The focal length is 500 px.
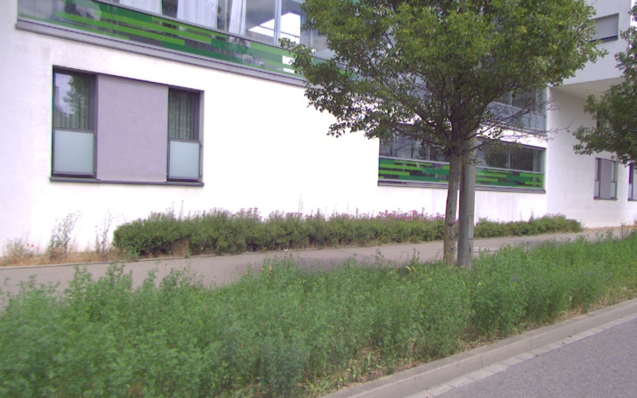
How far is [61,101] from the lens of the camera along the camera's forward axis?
10.7 metres

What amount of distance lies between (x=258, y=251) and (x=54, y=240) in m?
4.33

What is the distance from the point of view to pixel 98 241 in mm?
9944

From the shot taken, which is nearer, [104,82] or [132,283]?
[132,283]

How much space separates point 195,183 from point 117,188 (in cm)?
193

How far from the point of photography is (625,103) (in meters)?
14.6

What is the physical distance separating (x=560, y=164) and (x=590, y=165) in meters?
3.71

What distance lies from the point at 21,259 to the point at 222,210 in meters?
4.65

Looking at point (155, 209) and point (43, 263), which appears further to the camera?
point (155, 209)

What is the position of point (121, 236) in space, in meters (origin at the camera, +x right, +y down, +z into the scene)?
(-4.02, 0.73, 10.10)

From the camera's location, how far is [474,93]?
7.65m

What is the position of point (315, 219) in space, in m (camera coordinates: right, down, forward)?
(-0.09, 0.54, 13.41)

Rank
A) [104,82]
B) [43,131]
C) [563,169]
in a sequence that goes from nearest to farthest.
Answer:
[43,131], [104,82], [563,169]

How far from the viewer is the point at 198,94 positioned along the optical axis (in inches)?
501

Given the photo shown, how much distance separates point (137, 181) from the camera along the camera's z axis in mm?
11407

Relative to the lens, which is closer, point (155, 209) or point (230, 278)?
point (230, 278)

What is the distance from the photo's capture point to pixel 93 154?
1087 cm

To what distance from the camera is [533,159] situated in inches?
1087

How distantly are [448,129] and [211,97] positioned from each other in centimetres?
696

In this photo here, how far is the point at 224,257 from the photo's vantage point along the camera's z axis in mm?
10951

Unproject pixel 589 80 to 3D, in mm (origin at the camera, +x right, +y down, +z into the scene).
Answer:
(12543, -5289, 24083)

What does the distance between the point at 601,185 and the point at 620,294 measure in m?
24.7

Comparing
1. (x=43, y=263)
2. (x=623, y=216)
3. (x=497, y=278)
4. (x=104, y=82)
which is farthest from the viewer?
(x=623, y=216)
